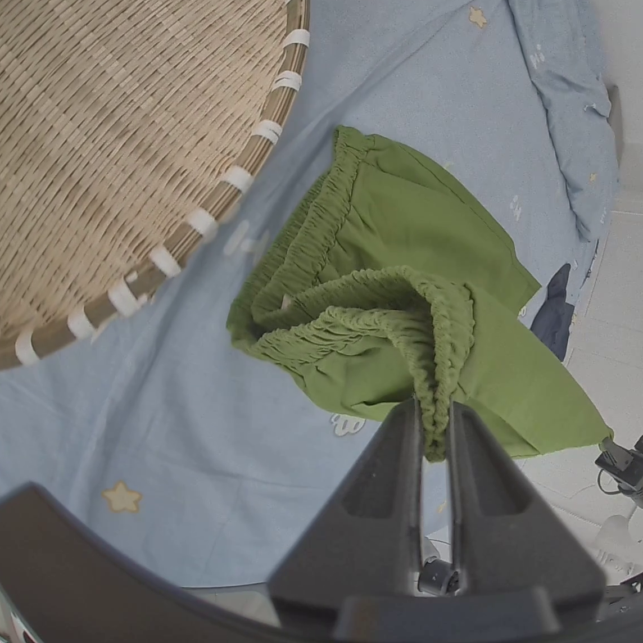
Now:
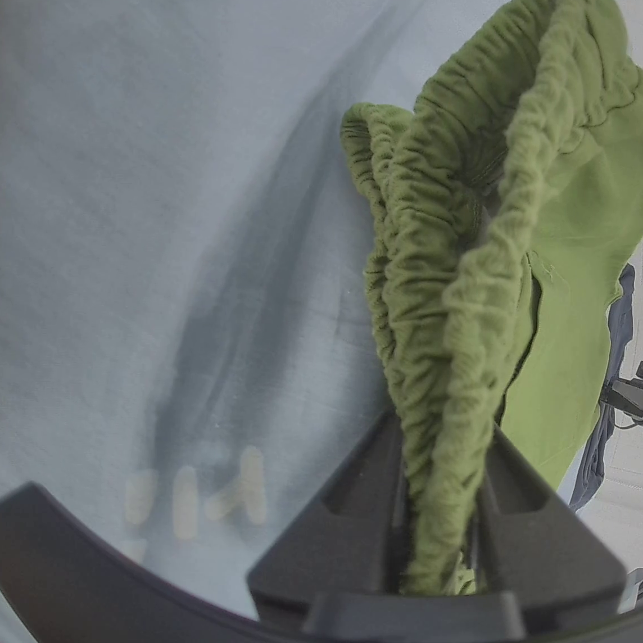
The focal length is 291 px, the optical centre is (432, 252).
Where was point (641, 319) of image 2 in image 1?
[578, 348]
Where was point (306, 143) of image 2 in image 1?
[323, 128]
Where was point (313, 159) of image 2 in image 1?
[323, 134]
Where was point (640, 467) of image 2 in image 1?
[548, 482]
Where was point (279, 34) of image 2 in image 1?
[322, 83]
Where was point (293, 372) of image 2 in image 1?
[292, 209]
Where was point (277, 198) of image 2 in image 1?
[307, 144]
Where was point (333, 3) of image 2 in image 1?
[347, 71]
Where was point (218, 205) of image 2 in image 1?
[288, 140]
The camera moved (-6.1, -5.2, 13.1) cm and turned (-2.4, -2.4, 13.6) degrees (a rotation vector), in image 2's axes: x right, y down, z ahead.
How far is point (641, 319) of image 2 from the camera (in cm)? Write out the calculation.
In image 1: (578, 348)
Lens distortion: too large to triangulate
Estimated depth ≈ 85.2 cm
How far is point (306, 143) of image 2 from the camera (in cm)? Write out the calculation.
In image 1: (323, 128)
Lens distortion: too large to triangulate
Estimated depth ≈ 7.9 cm
